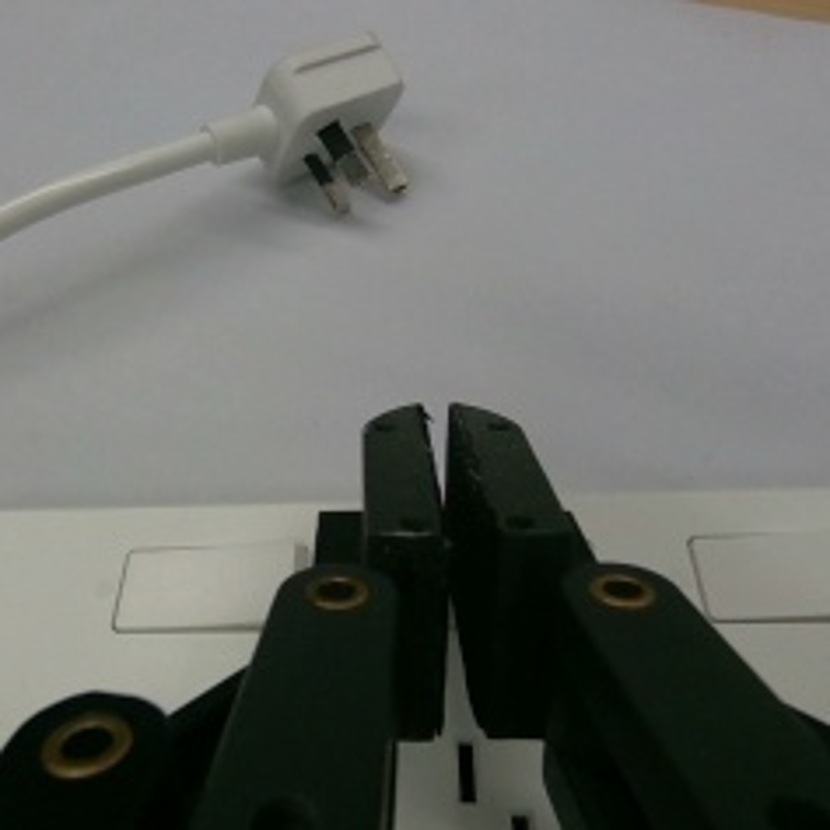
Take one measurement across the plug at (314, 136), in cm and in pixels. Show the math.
Physical span ≈ 4.0 cm
Endpoints: (288, 56), (340, 212)
Span in the image = sqrt((340 - 288)^2 + (212 - 56)^2) = 164 px
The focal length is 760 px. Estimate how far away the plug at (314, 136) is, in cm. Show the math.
Depth = focal length * physical span / span in the image = 760 * 4.0 / 164 = 18.5 cm
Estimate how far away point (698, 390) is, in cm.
16.2
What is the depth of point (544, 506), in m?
0.078
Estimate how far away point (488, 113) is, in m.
0.230
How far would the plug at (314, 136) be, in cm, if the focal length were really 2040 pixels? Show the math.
Depth = focal length * physical span / span in the image = 2040 * 4.0 / 164 = 49.8 cm
